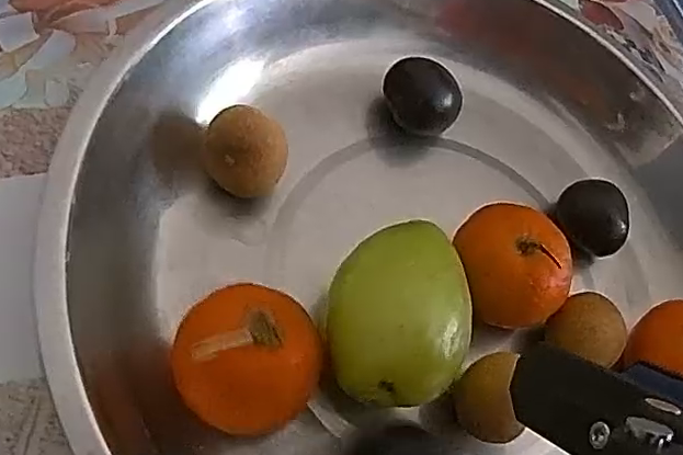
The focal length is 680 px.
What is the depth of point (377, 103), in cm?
22.2
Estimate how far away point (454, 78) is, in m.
0.212
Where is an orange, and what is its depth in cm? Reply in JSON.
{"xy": [243, 359], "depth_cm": 15.3}
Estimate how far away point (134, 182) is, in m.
0.181
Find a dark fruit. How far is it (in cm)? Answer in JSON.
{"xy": [420, 91], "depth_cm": 20.6}
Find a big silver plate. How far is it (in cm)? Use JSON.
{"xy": [298, 37], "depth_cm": 21.2}
